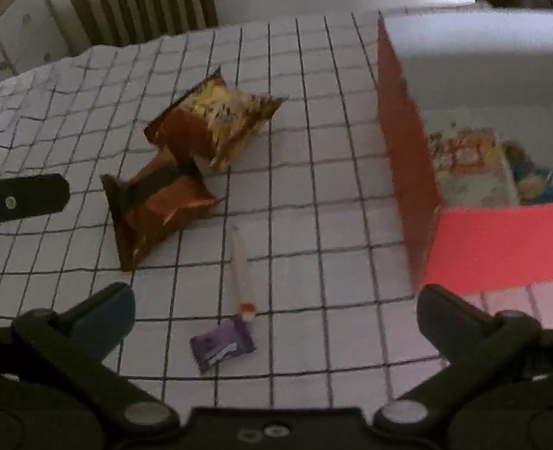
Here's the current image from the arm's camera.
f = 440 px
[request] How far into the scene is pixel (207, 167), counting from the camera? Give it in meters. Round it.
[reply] 0.39
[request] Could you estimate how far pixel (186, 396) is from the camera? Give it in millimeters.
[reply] 287
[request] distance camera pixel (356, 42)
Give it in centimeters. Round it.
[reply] 50
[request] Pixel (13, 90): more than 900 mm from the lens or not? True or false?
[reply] False
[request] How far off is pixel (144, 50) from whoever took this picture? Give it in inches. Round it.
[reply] 23
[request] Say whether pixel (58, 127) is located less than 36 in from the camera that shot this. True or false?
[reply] True
